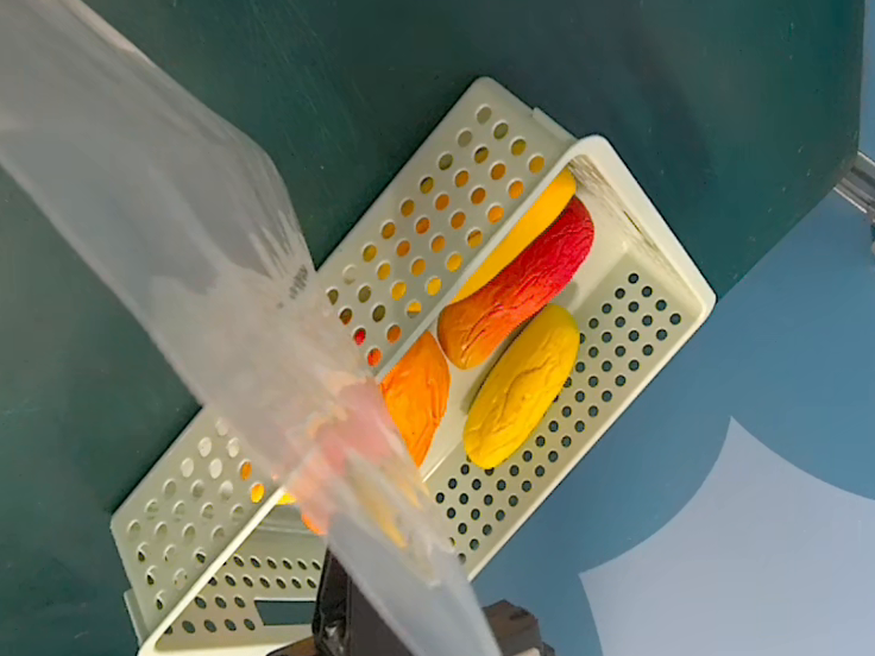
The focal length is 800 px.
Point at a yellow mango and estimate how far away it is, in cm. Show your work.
Pixel: (522, 386)
Endpoints: (470, 462), (571, 315)
Size in the image = √((571 - 470)² + (462 - 315)²) = 178 px
True size ≈ 11.9 cm
Distance = focal length × true size / size in the image = 800 × 11.9 / 178 = 53.5 cm
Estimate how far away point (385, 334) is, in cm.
38.1
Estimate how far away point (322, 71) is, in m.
0.351
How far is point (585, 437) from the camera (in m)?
0.569
